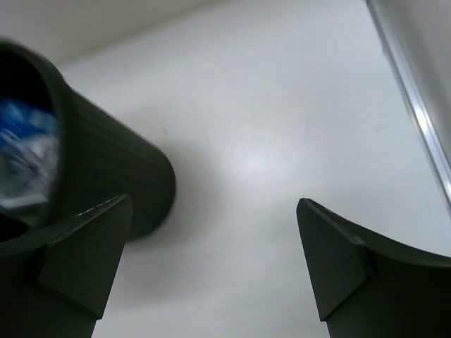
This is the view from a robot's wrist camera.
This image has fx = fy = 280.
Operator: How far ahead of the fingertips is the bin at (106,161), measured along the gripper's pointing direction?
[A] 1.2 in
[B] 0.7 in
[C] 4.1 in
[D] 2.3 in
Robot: C
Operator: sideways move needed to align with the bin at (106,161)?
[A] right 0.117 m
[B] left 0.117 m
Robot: B
